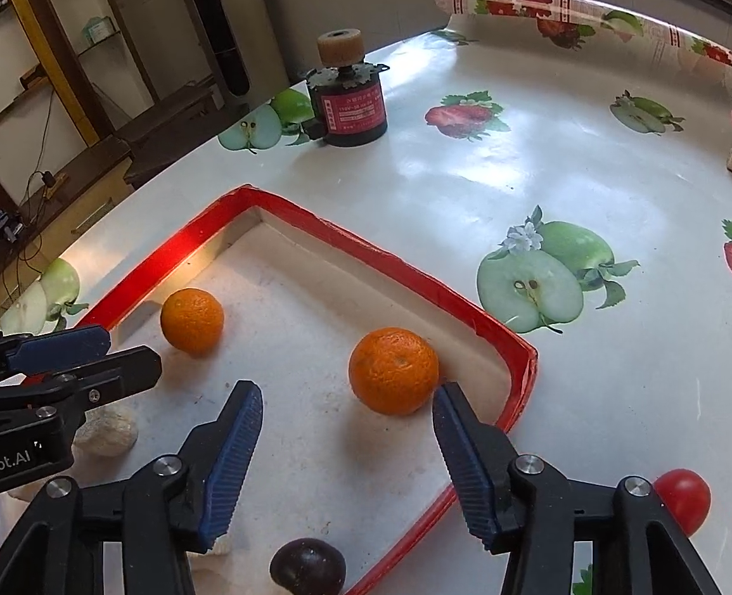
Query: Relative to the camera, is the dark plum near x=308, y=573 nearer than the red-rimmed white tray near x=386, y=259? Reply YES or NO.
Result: YES
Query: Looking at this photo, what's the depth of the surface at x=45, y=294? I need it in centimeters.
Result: 23.6 centimeters
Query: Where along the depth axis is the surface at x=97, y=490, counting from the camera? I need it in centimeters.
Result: 6.5 centimeters
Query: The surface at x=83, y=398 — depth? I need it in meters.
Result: 0.110 meters
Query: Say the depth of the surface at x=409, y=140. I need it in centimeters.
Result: 29.0 centimeters
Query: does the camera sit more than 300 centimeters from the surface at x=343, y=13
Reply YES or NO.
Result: NO
